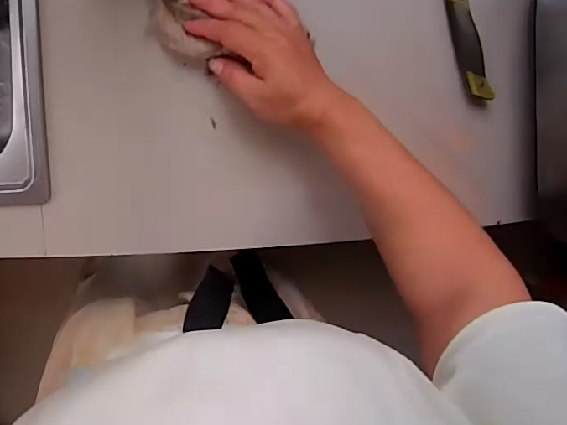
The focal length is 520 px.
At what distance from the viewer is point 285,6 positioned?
0.442 metres

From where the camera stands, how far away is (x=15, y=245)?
17.57 inches

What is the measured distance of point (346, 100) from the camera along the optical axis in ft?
1.395

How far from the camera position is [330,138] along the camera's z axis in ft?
1.382

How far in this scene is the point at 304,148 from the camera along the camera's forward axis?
19.28 inches

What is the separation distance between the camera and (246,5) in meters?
0.427

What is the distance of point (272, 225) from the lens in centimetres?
48.7

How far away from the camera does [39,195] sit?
44.0 cm
